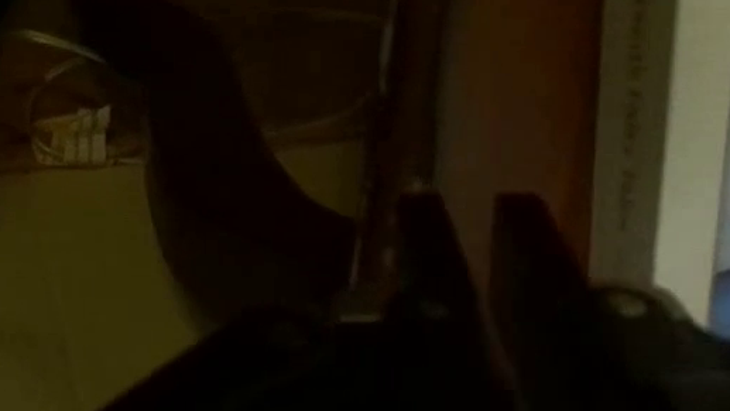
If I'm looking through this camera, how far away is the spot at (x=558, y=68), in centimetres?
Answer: 19.2cm
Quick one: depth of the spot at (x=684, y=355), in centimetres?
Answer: 12.1cm
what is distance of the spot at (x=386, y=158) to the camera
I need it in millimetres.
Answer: 194mm
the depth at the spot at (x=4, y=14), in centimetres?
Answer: 63.5cm
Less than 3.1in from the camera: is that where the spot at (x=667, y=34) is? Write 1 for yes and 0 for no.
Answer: 0
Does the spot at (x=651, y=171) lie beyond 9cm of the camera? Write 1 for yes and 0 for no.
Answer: 1
